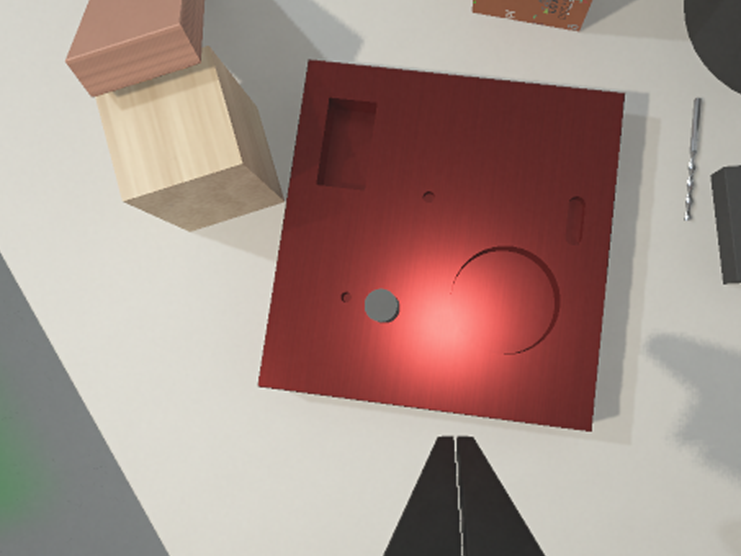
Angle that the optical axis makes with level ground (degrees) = 80
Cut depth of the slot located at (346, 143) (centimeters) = 1.3
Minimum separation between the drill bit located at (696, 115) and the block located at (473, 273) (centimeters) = 3.7
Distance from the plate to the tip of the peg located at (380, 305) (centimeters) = 1.5
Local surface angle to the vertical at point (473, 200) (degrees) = 90
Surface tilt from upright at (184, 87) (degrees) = 90
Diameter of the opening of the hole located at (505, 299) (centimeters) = 4.7
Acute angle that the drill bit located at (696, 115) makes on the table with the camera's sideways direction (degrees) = 82
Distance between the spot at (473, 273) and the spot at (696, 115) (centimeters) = 13.0
